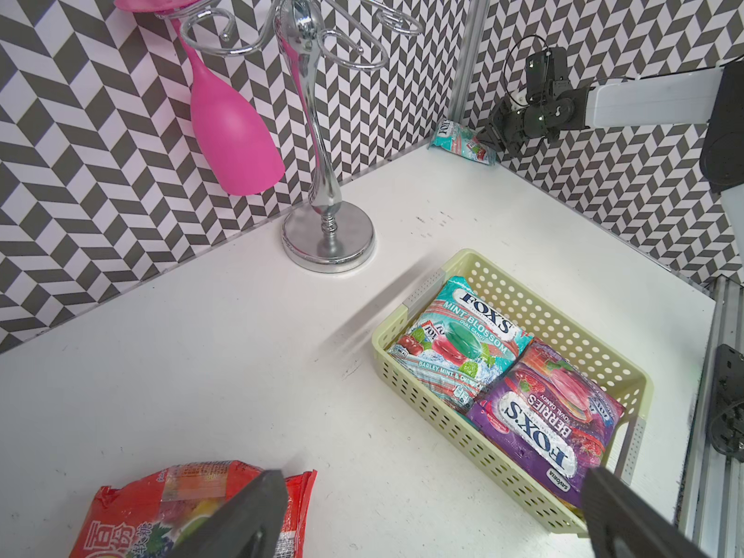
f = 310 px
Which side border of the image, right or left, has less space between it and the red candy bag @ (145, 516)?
left
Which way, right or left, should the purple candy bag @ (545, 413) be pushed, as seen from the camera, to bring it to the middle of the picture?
left
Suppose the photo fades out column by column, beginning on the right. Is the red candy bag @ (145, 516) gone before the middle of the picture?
no
